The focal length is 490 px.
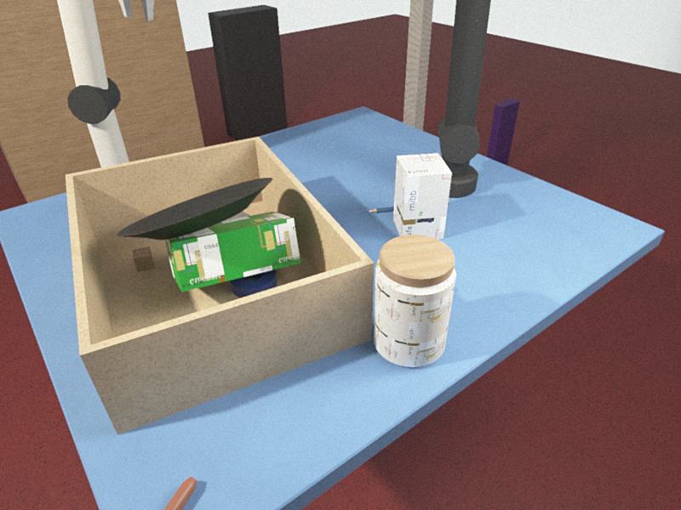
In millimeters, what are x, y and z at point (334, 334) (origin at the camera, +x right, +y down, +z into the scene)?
(-7, 93, 579)

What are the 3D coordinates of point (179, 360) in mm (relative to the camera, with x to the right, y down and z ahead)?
(-162, 106, 496)

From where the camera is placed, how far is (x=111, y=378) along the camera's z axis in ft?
1.54

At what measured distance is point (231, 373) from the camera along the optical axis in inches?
21.18

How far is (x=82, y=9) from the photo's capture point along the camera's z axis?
72.7 cm

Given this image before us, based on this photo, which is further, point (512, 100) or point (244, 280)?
point (512, 100)

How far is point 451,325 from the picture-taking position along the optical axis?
634mm

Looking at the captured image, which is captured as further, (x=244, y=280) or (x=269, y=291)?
(x=244, y=280)

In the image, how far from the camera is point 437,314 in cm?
53.0

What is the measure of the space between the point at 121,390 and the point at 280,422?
0.16 meters

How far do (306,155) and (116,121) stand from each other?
37.8 centimetres

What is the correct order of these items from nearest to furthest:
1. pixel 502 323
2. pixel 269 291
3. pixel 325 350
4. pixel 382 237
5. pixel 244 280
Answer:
pixel 269 291
pixel 325 350
pixel 502 323
pixel 244 280
pixel 382 237

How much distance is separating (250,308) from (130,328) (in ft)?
0.74

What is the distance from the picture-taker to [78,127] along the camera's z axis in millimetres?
2241

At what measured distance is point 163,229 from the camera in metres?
0.56

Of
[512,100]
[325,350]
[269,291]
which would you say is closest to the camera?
[269,291]

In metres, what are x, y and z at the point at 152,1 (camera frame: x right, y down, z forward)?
(-0.301, -0.408, 0.795)

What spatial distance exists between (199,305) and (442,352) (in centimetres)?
32.5

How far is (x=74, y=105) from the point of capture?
794 millimetres

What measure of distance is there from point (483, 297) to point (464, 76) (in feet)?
1.18

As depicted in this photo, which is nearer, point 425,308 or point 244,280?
point 425,308

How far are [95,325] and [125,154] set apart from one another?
45.8 cm

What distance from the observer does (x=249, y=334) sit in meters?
0.52
